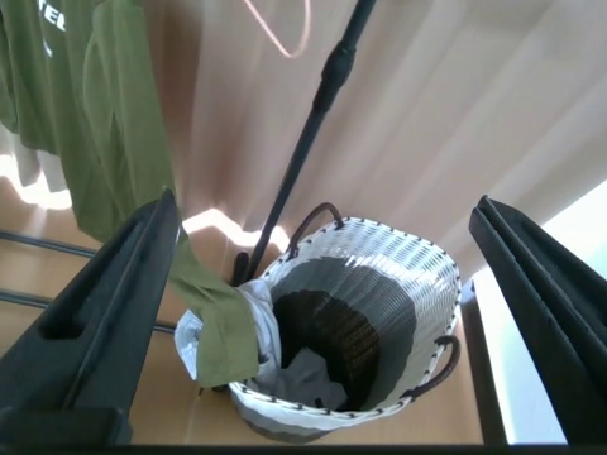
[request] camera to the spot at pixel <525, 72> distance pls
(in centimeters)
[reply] I'd say 76.0 centimeters.
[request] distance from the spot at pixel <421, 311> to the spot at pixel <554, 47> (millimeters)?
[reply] About 560 millimeters apart.
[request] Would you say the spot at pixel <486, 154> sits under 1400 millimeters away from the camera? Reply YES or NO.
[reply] YES
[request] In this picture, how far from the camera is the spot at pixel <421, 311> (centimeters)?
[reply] The camera is 89.6 centimeters from the spot at pixel <421, 311>.
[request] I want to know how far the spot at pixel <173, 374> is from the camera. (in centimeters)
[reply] Roughly 97.0 centimeters from the viewpoint.
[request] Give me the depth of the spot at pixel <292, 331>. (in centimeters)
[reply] Roughly 108.6 centimeters.
